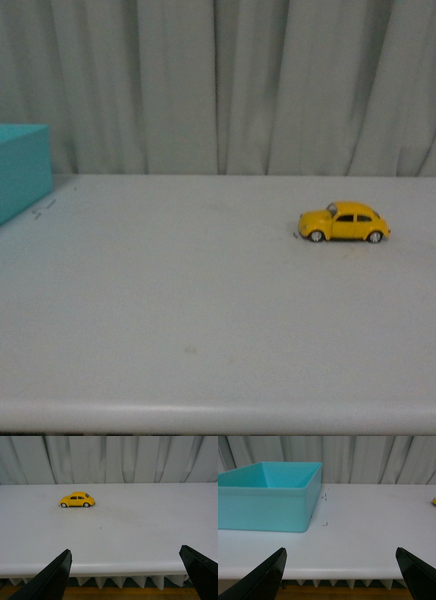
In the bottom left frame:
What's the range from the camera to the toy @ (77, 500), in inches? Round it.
19

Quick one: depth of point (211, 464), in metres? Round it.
0.63

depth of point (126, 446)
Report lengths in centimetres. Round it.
58

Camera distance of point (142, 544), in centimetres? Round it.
34

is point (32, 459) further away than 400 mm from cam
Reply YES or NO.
YES

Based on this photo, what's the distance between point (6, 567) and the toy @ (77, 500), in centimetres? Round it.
28

